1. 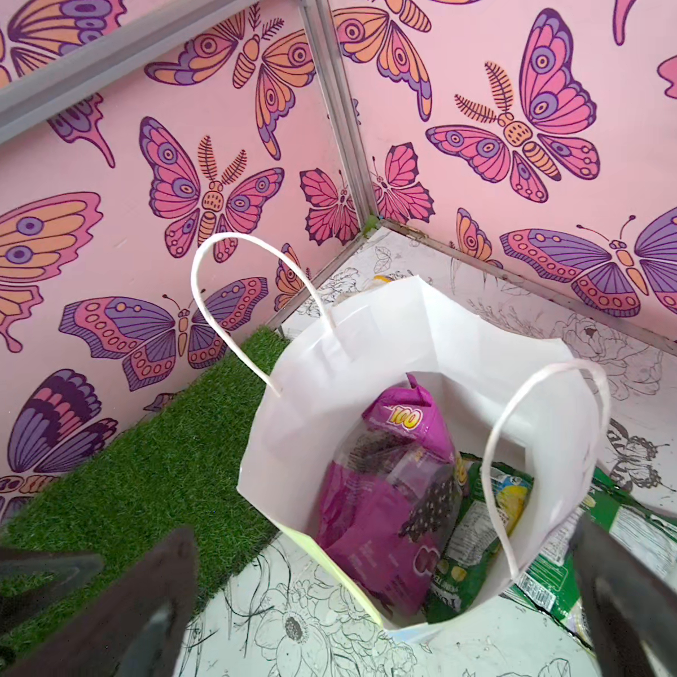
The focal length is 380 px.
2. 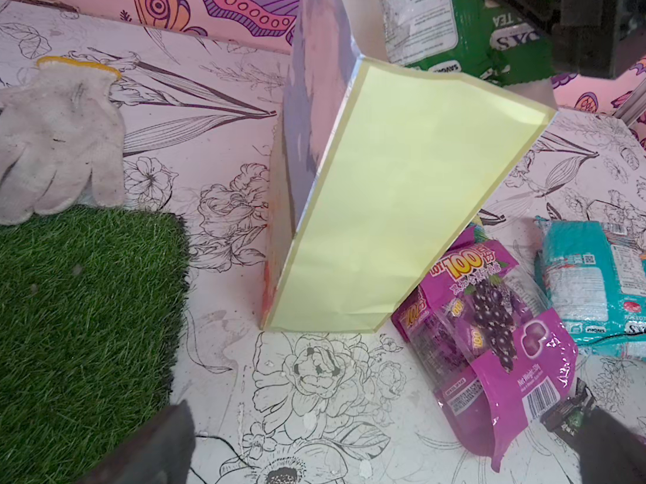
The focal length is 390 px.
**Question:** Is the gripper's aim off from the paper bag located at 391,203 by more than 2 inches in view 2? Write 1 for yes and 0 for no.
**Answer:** 0

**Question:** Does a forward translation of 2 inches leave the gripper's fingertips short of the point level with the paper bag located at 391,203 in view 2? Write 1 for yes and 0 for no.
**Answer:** 1

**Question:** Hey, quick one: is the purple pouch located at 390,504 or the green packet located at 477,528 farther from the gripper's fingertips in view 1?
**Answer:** the green packet

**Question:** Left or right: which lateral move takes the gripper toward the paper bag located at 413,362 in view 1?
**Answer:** right

